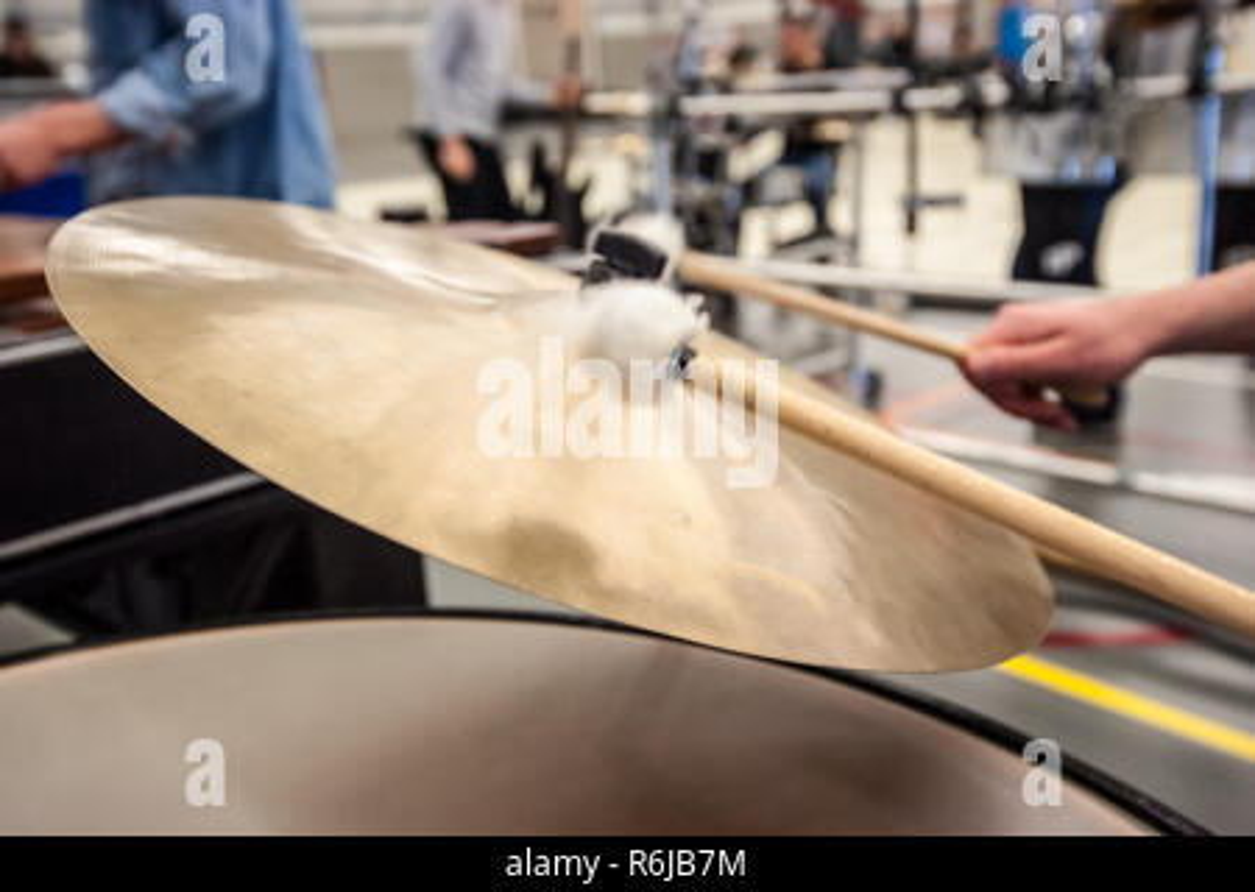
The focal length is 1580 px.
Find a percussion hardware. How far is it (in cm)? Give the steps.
Position in the image: (492, 508)
Opposite edges: (57, 249), (1027, 642)
Span in the image = √((1027 - 57)² + (642 - 249)²) = 1047 px
Actual span ≈ 42.4 cm
Distance from the camera = focal length · actual span / span in the image = 1580 · 42.4 / 1047 = 64.0 cm
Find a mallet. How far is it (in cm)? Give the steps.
Position in the image: (812, 305)
Opposite edges: (601, 232), (1114, 405)
Span in the image = √((1114 - 601)² + (405 - 232)²) = 541 px
Actual span ≈ 31.1 cm
Distance from the camera = focal length · actual span / span in the image = 1580 · 31.1 / 541 = 90.8 cm
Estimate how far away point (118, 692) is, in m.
0.773
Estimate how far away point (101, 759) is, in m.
0.727
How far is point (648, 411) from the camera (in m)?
0.670
